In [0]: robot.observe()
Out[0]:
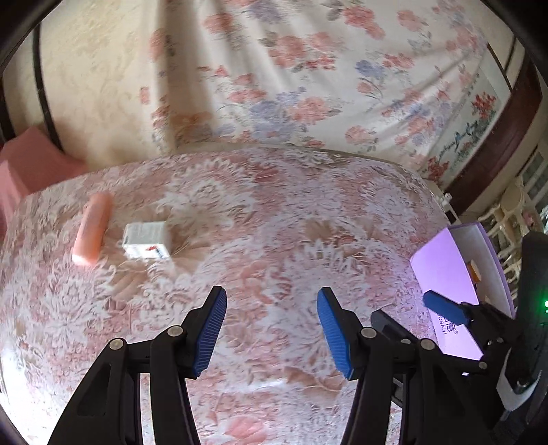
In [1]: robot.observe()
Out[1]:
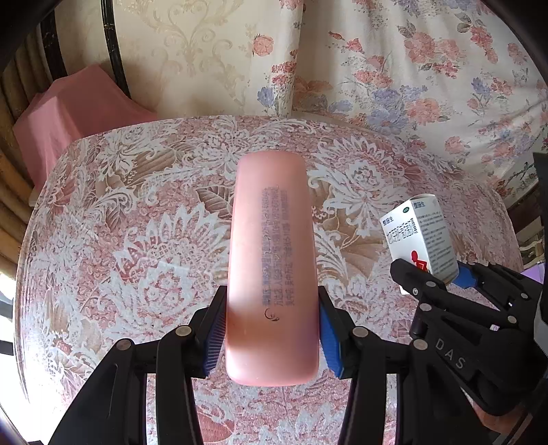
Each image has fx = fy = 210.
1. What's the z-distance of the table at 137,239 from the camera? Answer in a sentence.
The table at 137,239 sits about 8.7 inches away.
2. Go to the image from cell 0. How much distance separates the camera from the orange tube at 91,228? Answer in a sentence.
I'd estimate 10.1 inches.
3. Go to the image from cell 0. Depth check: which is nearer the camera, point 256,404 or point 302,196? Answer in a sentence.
Pretty sure it's point 256,404.
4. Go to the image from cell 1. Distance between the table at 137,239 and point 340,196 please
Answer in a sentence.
It comes to 10.7 inches.
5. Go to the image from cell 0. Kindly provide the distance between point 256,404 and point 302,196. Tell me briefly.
~14.2 inches
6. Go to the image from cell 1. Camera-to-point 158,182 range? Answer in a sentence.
The depth is 10.1 inches.
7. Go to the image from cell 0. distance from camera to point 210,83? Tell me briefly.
Roughly 17.9 inches.
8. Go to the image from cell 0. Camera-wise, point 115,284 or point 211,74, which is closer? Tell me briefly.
Going with point 115,284.
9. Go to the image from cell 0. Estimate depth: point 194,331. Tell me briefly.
Roughly 3.0 inches.
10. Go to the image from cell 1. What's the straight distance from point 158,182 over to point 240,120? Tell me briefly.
7.1 inches or so.
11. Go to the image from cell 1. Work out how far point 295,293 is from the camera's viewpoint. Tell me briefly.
3.9 inches, roughly.
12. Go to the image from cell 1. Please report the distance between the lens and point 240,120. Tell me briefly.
12.8 inches or so.
